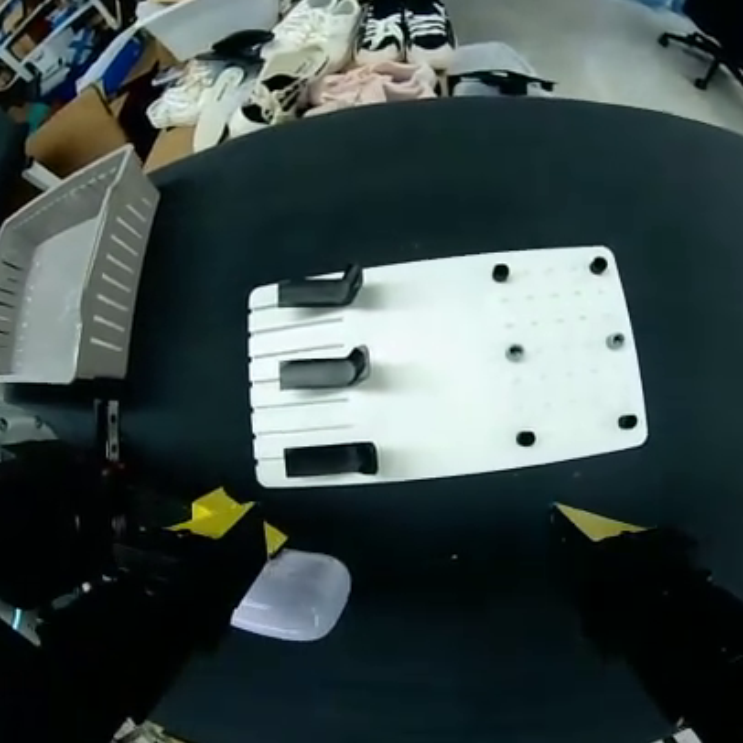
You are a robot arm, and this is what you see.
How wide should I open the fingers to get around the board?
Options: 0.510 m | 0.284 m | 0.158 m
=> 0.158 m
So which is further, the board or the case?
Options: the board | the case
=> the board
Distance of the dark bench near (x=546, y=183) from the lens?
Options: 0.168 m | 0.295 m
=> 0.295 m
how far between the board near (x=456, y=366) and the case near (x=293, y=595)
Options: 0.192 m | 0.022 m | 0.045 m | 0.093 m
=> 0.192 m
